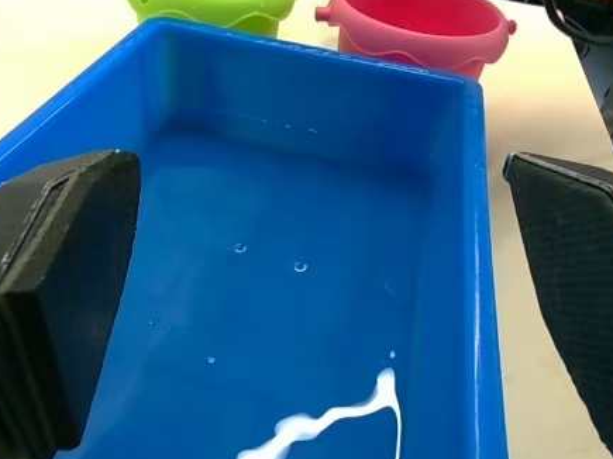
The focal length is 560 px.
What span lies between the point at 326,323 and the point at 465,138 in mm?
108

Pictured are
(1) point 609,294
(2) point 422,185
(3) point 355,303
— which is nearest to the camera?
(1) point 609,294

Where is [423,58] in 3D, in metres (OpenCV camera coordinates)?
(0.069, -0.102, 0.324)

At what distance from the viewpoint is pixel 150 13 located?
0.327 m

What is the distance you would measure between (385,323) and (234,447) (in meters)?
0.086

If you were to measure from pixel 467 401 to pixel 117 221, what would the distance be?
0.375 ft

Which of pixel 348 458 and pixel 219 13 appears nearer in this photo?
pixel 348 458

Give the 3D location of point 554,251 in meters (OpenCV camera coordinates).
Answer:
(0.037, 0.003, 0.084)

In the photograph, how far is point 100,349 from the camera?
0.248 ft

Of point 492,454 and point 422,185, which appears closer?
point 492,454

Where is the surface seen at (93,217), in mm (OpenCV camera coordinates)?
(-28, -2, 72)

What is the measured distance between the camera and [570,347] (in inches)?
3.16

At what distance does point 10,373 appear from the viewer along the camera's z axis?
0.059 meters

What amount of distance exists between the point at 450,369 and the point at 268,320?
0.302 feet

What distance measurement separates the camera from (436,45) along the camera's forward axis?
0.322 meters

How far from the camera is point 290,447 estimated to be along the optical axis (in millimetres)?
205

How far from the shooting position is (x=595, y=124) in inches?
17.87

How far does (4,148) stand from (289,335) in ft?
0.452

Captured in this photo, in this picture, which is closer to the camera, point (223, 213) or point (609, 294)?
point (609, 294)

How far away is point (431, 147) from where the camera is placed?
32.4cm

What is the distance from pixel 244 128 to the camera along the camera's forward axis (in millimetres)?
347

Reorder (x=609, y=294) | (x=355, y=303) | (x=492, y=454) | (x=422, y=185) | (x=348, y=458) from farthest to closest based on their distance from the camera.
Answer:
1. (x=422, y=185)
2. (x=355, y=303)
3. (x=348, y=458)
4. (x=492, y=454)
5. (x=609, y=294)

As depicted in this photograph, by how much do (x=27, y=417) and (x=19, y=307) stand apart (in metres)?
0.015
